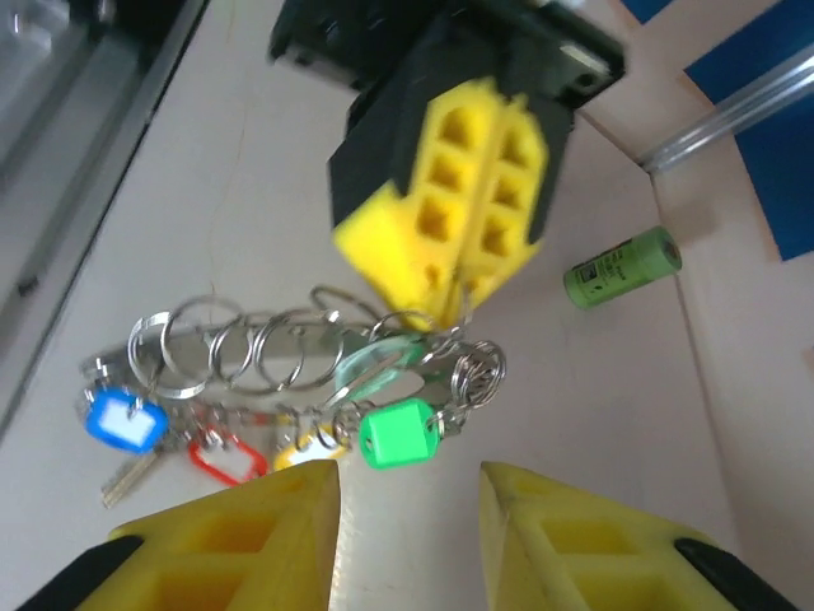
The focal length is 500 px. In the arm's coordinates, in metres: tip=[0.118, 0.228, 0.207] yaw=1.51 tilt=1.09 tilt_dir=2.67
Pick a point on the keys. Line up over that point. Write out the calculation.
Keys: pixel (394, 433)
Spot straight below the gripper: (150, 529)
Gap right in the image ≈ 0.037 m
Gap up in the image ≈ 0.025 m
Image right, in the arm's axes = (cos(yaw), sin(yaw)) = (cos(1.51), sin(1.51)) = (0.061, 0.998)
Image up, in the arm's axes = (-sin(yaw), cos(yaw)) = (-0.998, 0.061)
Move = gap right * image right + gap up * image up = 0.037 * (0.061, 0.998) + 0.025 * (-0.998, 0.061) = (-0.023, 0.038) m
Target = tip + move = (0.118, 0.228) + (-0.023, 0.038) = (0.095, 0.266) m
Length of the move = sqrt((-0.023)^2 + 0.038^2) = 0.044 m
Already lined up (within 0.02 m)? 0.044 >= 0.02, so no
